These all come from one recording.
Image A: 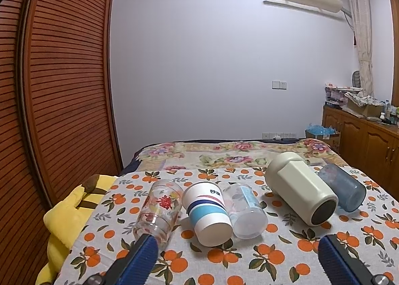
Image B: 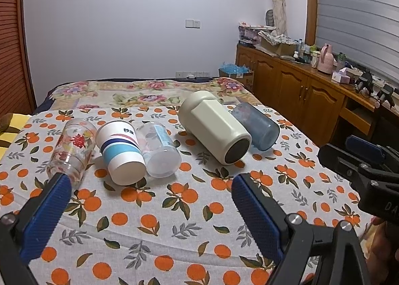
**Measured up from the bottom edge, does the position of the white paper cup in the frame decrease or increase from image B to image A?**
decrease

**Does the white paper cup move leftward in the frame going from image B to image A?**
no

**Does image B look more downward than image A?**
yes

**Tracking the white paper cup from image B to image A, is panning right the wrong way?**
no

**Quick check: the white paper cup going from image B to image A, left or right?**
right

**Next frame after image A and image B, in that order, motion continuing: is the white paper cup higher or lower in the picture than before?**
higher

